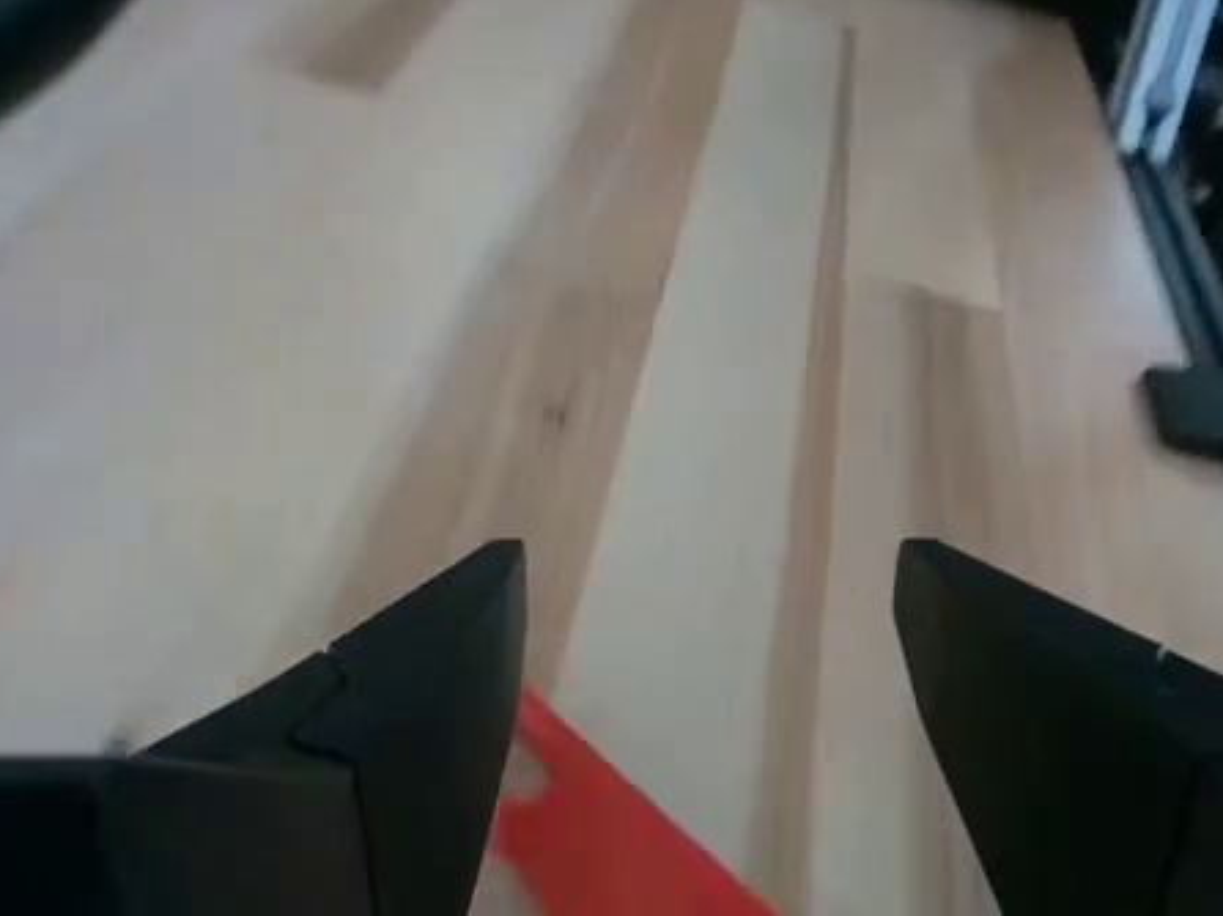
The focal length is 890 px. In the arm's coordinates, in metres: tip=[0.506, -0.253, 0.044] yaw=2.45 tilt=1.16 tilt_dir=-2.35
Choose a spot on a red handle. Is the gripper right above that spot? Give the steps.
Red handle: pixel (588, 821)
Where the gripper would land: (654, 734)
Offset right in the picture ≈ -0.010 m
Offset up in the picture ≈ -0.015 m
Picture right, in the arm's axes = (cos(yaw), sin(yaw)) = (cos(2.45), sin(2.45)) = (-0.770, 0.638)
Picture up, in the arm's axes = (-sin(yaw), cos(yaw)) = (-0.638, -0.770)
Move = offset right × picture right + offset up × picture up = -0.010 × (-0.770, 0.638) + (-0.015) × (-0.638, -0.770) = (0.017, 0.005) m
New position = tip + move = (0.506, -0.253) + (0.017, 0.005) = (0.523, -0.248) m
Length of the move = √(0.017² + 0.005²) = 0.018 m
Lined up (within 0.02 m)? 0.018 < 0.02, so yes
